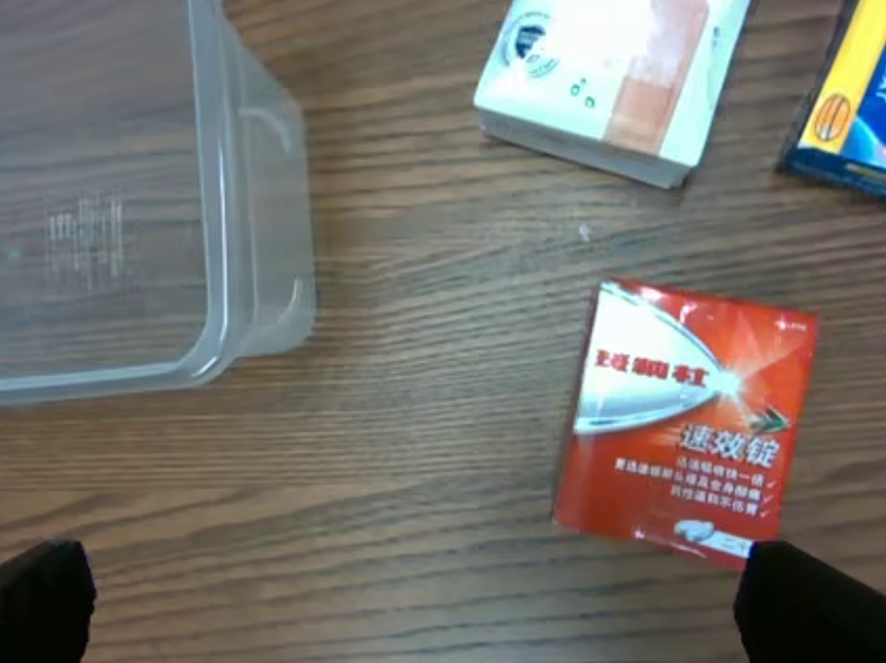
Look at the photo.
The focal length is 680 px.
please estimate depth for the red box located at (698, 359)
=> I'd estimate 22.5 centimetres.
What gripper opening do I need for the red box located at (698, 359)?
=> That'd be about 6.9 centimetres.
